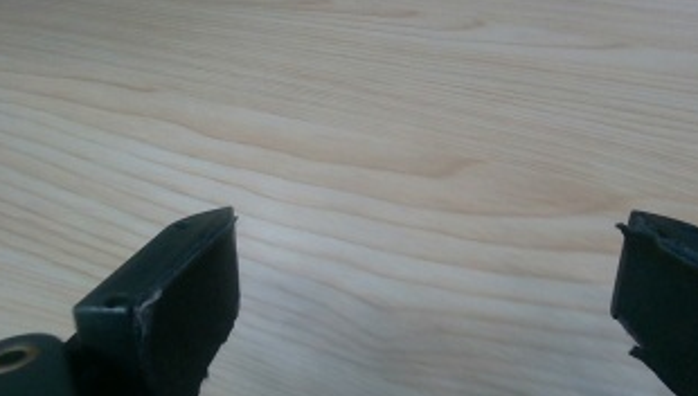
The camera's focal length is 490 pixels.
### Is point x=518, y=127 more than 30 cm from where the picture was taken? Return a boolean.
false

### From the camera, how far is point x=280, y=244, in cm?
15.3 cm

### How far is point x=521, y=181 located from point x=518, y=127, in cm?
2.9 cm

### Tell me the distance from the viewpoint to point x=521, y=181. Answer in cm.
16.7 cm

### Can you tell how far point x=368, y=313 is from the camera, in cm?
13.5 cm

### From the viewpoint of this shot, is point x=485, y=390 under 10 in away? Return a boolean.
true

